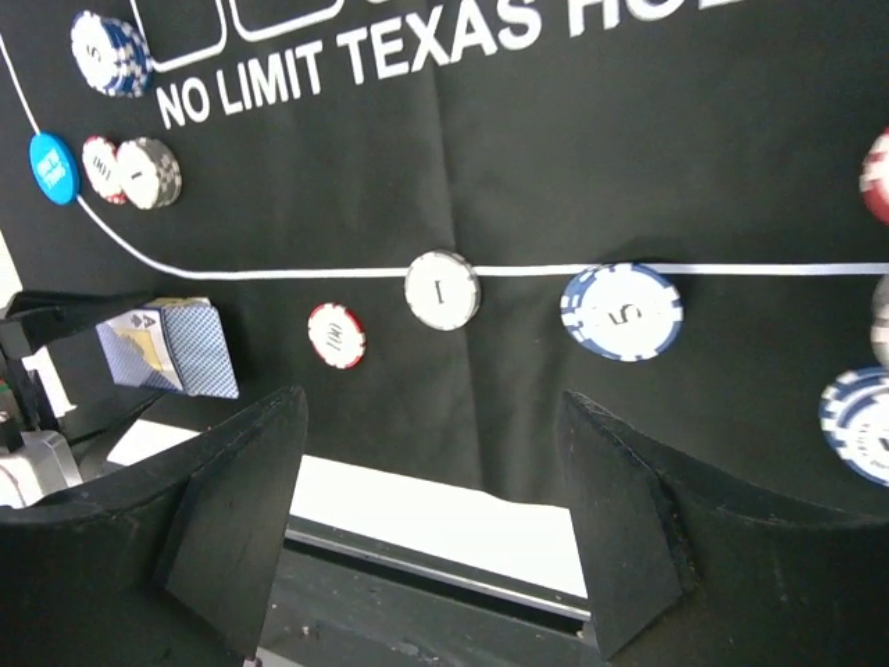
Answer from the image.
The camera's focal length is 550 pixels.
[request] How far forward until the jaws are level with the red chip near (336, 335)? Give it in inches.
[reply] 4.8 inches ahead.
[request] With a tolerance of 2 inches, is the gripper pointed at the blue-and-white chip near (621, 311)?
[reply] No.
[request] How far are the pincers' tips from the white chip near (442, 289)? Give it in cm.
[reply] 12.8 centimeters away.
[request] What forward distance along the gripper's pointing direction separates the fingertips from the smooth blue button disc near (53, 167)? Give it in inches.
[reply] 10.4 inches in the pointing direction.
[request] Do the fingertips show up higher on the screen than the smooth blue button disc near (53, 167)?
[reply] No.
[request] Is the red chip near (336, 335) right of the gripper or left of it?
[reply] The answer is left.
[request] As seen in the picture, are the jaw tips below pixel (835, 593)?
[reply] No.
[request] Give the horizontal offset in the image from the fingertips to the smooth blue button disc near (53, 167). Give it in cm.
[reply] About 28.1 centimeters left, I think.
